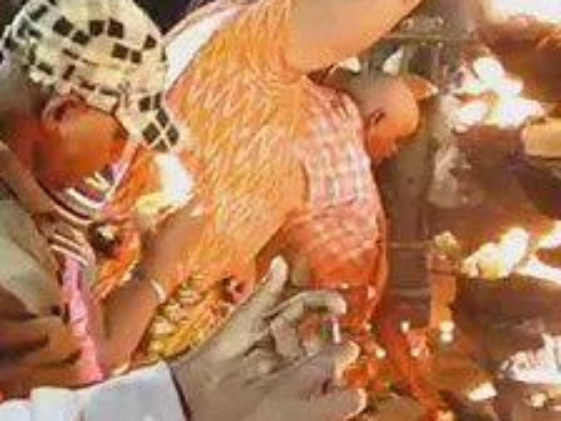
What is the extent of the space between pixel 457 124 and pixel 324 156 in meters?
2.19

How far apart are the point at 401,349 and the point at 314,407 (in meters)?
5.02

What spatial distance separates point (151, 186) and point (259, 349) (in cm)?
242

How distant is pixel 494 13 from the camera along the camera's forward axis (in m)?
7.40

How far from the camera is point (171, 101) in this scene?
5.00m

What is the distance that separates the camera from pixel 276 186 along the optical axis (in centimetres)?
544

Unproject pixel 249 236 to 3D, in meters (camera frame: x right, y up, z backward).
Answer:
(-0.09, -0.07, -5.31)

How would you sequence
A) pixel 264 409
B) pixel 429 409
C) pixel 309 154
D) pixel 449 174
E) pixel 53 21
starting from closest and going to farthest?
pixel 264 409 → pixel 53 21 → pixel 309 154 → pixel 429 409 → pixel 449 174

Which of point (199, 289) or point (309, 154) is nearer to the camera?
point (199, 289)

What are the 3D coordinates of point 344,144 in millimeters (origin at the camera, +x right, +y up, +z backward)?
(196, 204, -6045)

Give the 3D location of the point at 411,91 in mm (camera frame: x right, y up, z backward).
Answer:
(466, 423, -7007)

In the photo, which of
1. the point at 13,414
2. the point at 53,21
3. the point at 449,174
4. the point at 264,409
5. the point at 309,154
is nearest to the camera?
the point at 264,409

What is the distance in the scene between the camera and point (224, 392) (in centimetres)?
218

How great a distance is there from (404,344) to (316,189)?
4.54ft

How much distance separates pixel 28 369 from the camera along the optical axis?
3638 mm

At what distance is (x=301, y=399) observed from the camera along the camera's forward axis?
6.94 ft

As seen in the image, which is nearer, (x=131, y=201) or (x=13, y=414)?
(x=13, y=414)

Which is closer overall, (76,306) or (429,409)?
(76,306)

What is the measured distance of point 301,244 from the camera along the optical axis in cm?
595

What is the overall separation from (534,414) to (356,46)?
156cm

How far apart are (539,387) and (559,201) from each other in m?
0.40

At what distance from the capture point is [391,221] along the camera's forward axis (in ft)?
30.5

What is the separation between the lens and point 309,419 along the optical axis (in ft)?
6.90
